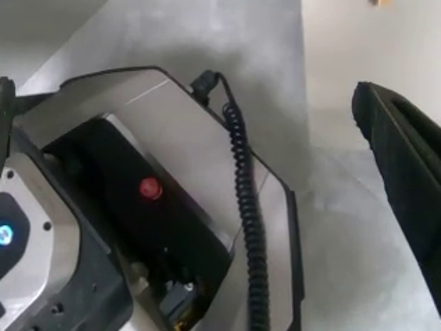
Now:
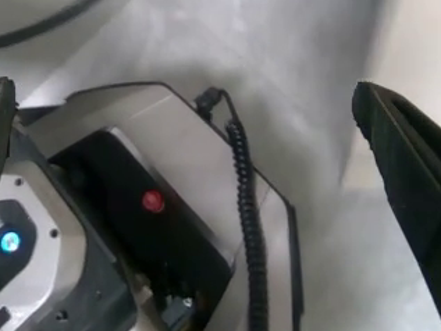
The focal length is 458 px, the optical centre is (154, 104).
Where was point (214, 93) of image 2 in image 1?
[211, 77]
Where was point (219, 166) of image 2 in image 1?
[217, 151]
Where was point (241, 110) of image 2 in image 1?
[238, 92]
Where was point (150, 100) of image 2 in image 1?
[146, 86]
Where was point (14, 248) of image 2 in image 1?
[7, 241]
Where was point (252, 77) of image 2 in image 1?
[247, 58]
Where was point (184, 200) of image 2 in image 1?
[181, 186]
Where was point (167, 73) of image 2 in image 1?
[162, 55]
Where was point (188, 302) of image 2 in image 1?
[189, 287]
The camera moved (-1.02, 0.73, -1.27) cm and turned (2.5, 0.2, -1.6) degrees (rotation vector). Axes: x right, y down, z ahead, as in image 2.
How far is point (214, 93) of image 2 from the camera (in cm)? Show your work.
Match in image 1: (211, 77)
Lens distortion: small
Corrected for the turn = (211, 77) rotated by (-2.5, -0.2, 1.6) degrees = (210, 99)
Parallax in y = 99 - 93 = 6 px, too small to triangulate
Depth ≈ 71.5 cm
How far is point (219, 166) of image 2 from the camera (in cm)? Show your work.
Match in image 1: (217, 151)
Lens distortion: small
Corrected for the turn = (217, 151) rotated by (-2.5, -0.2, 1.6) degrees = (214, 173)
Parallax in y = 173 - 166 = 7 px, too small to triangulate
Depth ≈ 65.7 cm
